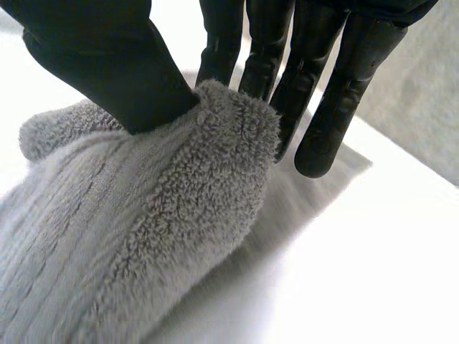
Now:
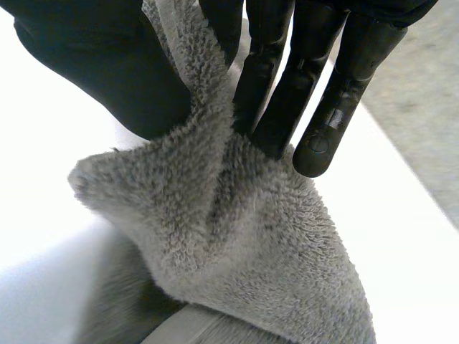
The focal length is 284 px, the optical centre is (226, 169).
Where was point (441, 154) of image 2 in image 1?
out of view
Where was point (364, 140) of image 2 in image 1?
[445, 206]
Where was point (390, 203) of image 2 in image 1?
out of view
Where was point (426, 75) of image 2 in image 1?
out of view
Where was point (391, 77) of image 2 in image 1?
[450, 129]
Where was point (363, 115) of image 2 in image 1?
[431, 175]
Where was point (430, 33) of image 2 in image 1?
out of view
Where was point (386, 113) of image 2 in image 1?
[457, 168]
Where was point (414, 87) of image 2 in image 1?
out of view
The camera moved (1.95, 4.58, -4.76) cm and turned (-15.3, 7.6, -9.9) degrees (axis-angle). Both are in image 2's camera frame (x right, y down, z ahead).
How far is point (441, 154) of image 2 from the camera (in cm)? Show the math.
Same point in image 1: out of view, so can't triangulate
Depth by eye ≈ 59.2 cm
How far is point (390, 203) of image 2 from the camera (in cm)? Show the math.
Same point in image 1: out of view, so can't triangulate
Depth by eye ≈ 54.3 cm
